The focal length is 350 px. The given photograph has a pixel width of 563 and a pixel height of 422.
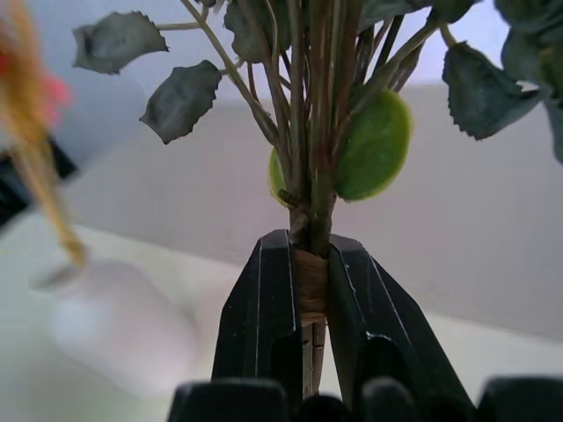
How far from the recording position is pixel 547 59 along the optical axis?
0.232 feet

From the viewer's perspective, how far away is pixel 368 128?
82 mm

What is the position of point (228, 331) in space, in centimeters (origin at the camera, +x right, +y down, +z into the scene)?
(-0.9, 2.2, 6.2)

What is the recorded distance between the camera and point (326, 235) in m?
0.089

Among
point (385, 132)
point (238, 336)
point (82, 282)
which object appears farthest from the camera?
point (82, 282)

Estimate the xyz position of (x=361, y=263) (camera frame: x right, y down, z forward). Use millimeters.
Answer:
(19, 12, 80)

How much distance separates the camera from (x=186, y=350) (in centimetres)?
29.9

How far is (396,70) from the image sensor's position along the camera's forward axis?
82 millimetres

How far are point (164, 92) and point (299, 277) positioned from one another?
0.066m

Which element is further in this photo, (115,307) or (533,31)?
(115,307)

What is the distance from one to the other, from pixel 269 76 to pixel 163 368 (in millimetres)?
277

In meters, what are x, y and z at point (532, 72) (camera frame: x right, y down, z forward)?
(0.053, -0.029, 0.072)

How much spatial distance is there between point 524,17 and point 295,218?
65 millimetres

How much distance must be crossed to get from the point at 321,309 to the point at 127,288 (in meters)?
0.202

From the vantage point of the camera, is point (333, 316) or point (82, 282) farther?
point (82, 282)

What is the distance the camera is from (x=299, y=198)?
0.286ft

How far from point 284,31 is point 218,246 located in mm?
346

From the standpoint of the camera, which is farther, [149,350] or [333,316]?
[149,350]

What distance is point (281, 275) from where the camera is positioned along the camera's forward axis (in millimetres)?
72

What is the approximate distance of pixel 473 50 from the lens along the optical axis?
0.273 ft

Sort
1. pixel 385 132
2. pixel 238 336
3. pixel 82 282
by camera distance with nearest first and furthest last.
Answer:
pixel 238 336, pixel 385 132, pixel 82 282

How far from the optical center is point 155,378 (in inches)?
11.45

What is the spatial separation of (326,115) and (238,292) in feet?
0.144
